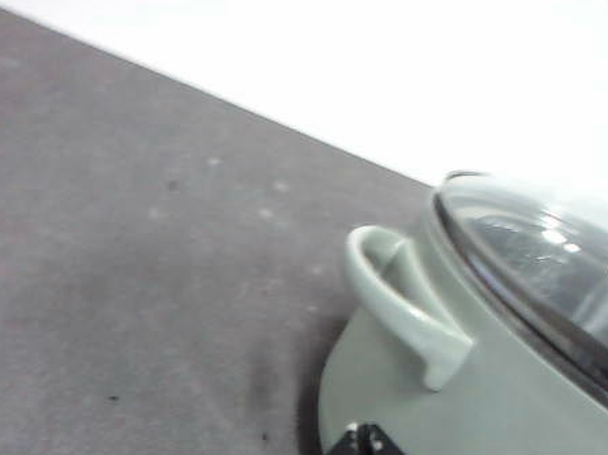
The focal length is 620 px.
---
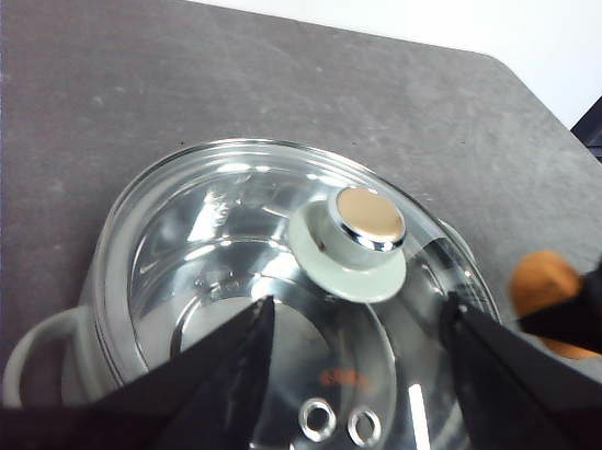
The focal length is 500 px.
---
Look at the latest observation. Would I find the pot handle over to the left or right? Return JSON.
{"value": "left"}

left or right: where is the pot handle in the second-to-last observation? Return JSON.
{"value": "right"}

